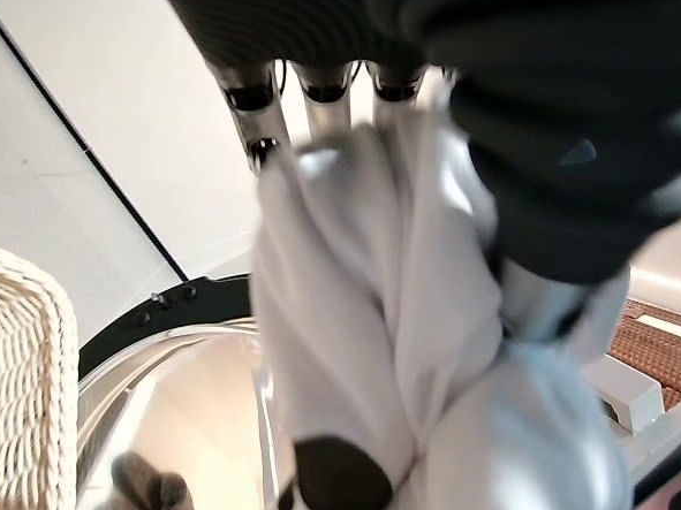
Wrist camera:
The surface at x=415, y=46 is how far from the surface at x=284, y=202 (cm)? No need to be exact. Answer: approx. 4 cm
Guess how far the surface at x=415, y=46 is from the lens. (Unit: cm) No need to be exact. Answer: approx. 7 cm
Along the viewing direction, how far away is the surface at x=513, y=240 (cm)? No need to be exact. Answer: approx. 7 cm
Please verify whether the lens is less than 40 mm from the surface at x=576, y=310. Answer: no
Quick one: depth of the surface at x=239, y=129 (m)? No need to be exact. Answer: approx. 0.11 m
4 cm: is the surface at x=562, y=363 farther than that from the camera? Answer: yes
